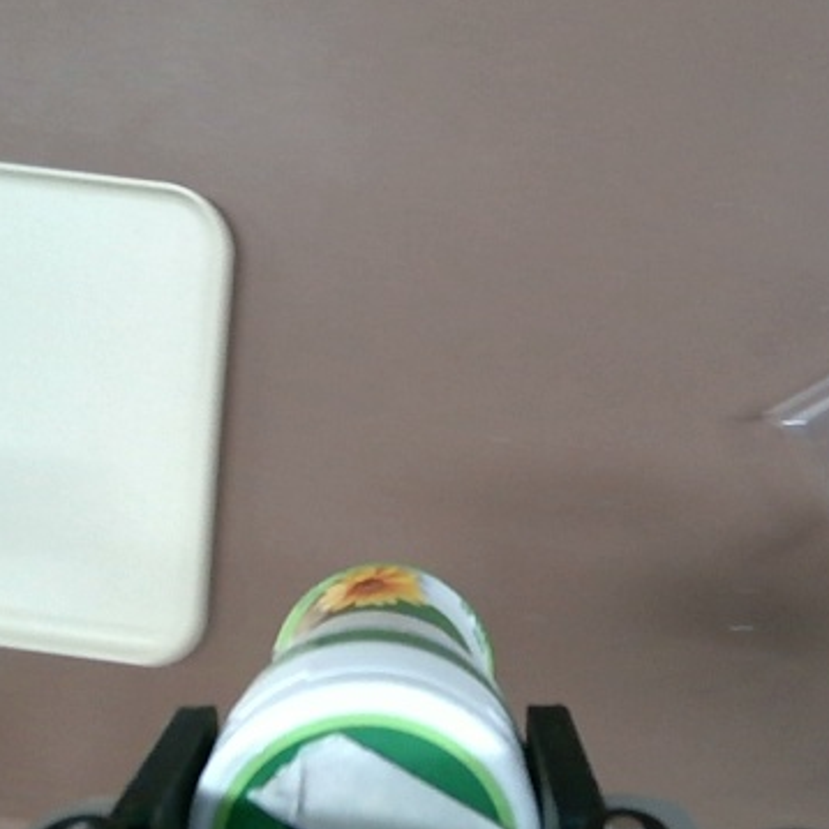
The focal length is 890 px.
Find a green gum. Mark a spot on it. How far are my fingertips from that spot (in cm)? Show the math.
Where the fingertips would meet: pixel (375, 736), depth ≈ 15.5 cm
Green gum: pixel (363, 807), depth ≈ 12.9 cm
Forward = object depth - fingertip depth = 12.9 - 15.5 = -2.6 cm
Right of the fingertips ≈ 0.0 cm
Down from the fingertips ≈ 0.2 cm
Total distance = √(forward² + right² + down²) = √((-2.6)² + 0.0² + 0.2²) = 2.6 cm
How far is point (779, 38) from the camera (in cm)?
44.4
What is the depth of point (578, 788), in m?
0.116
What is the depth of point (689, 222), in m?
0.462
